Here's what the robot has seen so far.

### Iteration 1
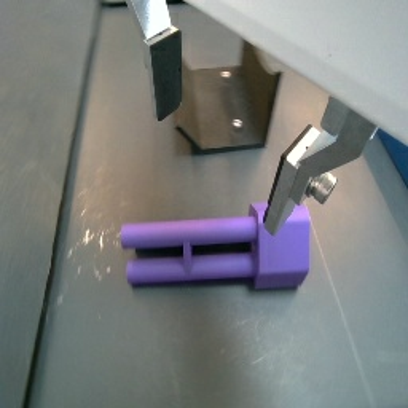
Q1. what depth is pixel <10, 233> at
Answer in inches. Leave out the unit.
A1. 8.0


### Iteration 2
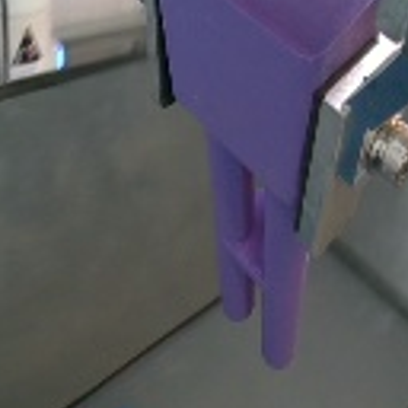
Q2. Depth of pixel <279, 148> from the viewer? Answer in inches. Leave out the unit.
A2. 5.3

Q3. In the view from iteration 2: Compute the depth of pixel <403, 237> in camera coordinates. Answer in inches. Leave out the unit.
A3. 24.6

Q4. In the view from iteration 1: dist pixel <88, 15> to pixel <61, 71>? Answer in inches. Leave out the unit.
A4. 5.6

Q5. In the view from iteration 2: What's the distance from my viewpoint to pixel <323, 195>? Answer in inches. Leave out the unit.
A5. 5.2

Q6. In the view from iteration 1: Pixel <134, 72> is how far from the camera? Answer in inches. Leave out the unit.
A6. 14.2

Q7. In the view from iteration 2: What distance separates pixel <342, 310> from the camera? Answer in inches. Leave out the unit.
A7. 23.1

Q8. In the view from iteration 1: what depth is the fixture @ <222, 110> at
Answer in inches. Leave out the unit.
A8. 12.3

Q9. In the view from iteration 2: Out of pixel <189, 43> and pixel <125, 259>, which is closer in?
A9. pixel <189, 43>

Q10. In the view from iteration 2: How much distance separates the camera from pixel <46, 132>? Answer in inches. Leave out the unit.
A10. 17.8

